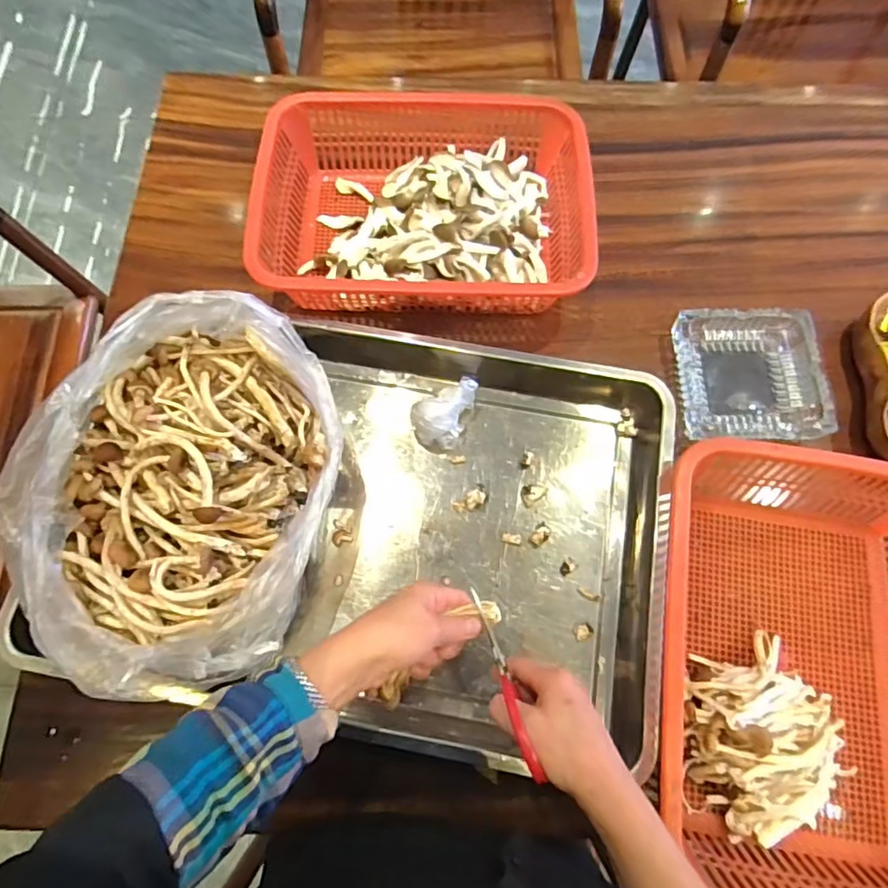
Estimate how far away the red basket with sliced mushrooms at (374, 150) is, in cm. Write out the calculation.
Edge pixels: (248, 202), (595, 202)
Actual size ≈ 41.6 cm
Size in pixels = 595 - 248 = 347 px
Focal length ≈ 560 px
Depth = focal length * actual size / size in pixels = 560 * 41.6 / 347 = 67.1 cm
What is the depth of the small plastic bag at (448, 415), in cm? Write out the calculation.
Edge pixels: (411, 424), (478, 387)
Actual size ≈ 8.2 cm
Size in pixels = sqrt((478 - 411)^2 + (424 - 387)^2) = 77 px
Depth = focal length * actual size / size in pixels = 560 * 8.2 / 77 = 59.6 cm
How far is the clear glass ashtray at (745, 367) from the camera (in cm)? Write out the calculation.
Edge pixels: (677, 378), (828, 378)
Actual size ≈ 16.9 cm
Size in pixels = 828 - 677 = 151 px
Depth = focal length * actual size / size in pixels = 560 * 16.9 / 151 = 62.7 cm
